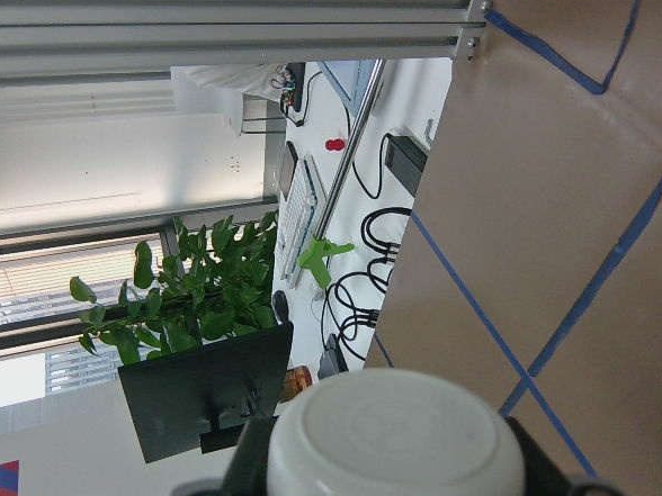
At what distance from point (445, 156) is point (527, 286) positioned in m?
0.163

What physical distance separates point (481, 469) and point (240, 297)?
294.3 cm

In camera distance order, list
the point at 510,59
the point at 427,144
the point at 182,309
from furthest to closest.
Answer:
the point at 182,309 → the point at 427,144 → the point at 510,59

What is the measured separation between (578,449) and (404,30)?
1.226 ft

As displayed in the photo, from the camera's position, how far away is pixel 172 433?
3.723 feet

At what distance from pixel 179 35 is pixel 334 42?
0.383ft

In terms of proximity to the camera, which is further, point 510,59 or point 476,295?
point 476,295

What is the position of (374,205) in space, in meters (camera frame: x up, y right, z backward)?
(0.073, 0.074, -0.894)

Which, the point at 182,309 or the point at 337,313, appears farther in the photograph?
the point at 182,309

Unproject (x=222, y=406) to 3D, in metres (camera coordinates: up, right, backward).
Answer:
(-0.337, -0.230, -1.114)

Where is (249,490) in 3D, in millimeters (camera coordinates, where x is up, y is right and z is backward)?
(-54, -18, -116)

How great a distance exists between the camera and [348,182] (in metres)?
0.984

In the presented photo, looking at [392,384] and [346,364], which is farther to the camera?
[346,364]

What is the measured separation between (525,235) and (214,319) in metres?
2.658

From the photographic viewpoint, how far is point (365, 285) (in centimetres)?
96.6

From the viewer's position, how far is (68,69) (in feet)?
1.160

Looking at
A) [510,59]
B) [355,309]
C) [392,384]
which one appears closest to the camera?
[392,384]

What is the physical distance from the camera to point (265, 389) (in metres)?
1.128

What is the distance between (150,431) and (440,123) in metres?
0.899

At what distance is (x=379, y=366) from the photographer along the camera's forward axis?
801mm

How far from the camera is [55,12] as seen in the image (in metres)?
0.328

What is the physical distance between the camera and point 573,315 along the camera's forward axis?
41.3cm

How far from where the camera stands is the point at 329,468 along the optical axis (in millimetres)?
110
